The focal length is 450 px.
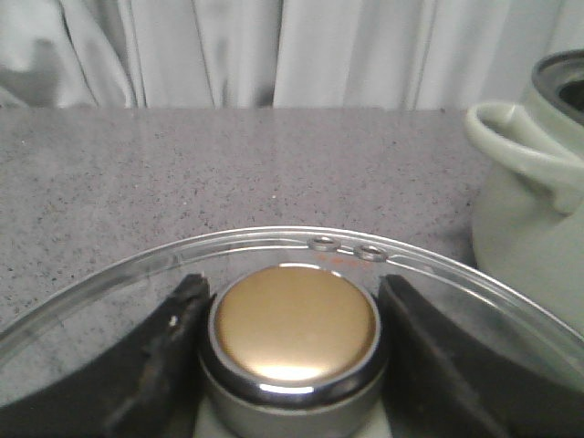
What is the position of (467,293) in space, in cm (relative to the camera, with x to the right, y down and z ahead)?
(7.5, 4.0, 19.5)

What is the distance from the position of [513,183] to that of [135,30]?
1.351ft

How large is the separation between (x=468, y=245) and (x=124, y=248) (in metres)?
0.252

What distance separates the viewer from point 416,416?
8.4 cm

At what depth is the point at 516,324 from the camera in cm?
17.8

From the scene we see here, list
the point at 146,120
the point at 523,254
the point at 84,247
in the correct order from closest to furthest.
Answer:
the point at 523,254 → the point at 84,247 → the point at 146,120

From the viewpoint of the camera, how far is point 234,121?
51.1 centimetres

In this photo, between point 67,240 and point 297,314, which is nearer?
point 297,314

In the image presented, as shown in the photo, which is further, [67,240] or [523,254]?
[67,240]

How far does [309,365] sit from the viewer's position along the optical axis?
0.084 meters

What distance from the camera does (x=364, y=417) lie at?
9.0 cm

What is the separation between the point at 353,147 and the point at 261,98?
0.484 feet

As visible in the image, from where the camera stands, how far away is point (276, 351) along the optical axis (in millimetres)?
87

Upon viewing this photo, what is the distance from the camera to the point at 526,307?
17.5 cm

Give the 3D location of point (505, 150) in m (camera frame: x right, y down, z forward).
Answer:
(0.093, -0.022, 0.198)

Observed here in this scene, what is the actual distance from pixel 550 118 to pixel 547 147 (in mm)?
15

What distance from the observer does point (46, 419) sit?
0.060 meters

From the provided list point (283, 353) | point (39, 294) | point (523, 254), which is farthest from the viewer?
point (39, 294)

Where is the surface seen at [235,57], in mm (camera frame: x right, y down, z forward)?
(-66, -166, 525)

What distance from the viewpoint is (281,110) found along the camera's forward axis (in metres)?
0.543

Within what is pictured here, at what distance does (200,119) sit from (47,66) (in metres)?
0.169

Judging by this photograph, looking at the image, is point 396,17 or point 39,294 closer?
point 39,294

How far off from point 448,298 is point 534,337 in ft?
0.134
